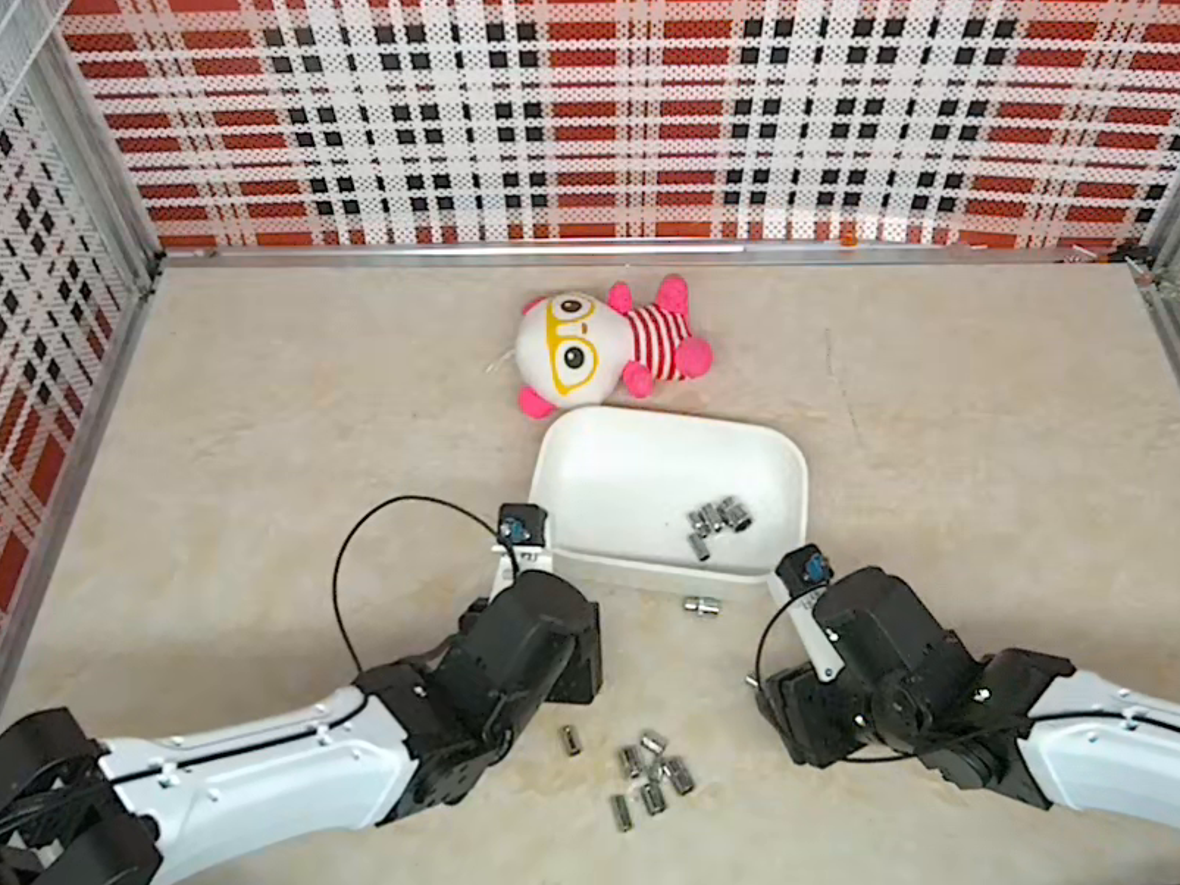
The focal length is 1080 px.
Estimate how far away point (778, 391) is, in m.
1.118
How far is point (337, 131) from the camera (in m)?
1.166
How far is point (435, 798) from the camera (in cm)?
63.2
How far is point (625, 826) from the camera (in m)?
0.835
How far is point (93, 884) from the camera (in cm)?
42.5
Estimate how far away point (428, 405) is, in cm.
110.2
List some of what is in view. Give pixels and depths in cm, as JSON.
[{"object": "pink striped plush doll", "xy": [573, 349], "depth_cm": 105.3}]
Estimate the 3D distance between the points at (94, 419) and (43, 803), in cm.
74.4
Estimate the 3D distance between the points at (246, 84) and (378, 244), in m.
0.253
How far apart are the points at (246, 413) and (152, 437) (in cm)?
9.4
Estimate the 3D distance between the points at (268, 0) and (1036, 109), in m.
0.794
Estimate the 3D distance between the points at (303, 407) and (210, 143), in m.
0.319
